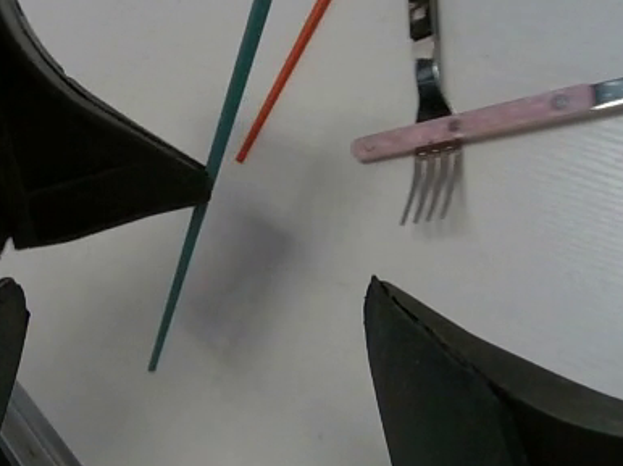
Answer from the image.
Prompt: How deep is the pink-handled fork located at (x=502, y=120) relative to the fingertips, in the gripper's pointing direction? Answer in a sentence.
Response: The forward distance from the fingertips along the gripper's pointing direction to the pink-handled fork located at (x=502, y=120) is 13.2cm.

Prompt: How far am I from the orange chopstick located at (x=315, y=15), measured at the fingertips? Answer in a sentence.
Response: Measured at the fingertips, my distance to the orange chopstick located at (x=315, y=15) is 27.4cm.

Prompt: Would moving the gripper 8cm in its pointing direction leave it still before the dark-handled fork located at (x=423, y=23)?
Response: Yes.

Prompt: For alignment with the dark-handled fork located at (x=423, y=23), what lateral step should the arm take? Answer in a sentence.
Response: The lateral shift required before the jaws line up with the dark-handled fork located at (x=423, y=23) is 10.6cm right.

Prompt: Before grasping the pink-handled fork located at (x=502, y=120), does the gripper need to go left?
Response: No.

